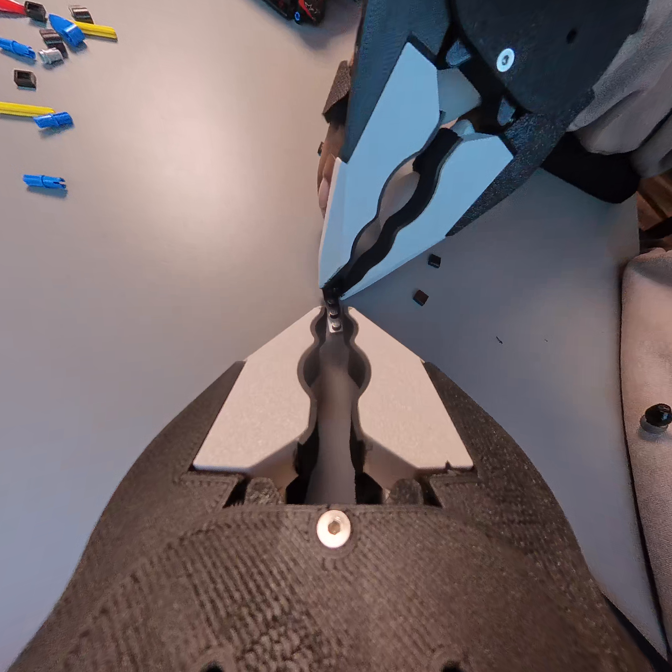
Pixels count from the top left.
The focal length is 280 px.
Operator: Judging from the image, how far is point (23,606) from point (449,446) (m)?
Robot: Approximately 0.156 metres
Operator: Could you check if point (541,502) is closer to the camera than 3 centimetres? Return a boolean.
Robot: False
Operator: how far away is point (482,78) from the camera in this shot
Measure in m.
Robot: Approximately 0.108 metres
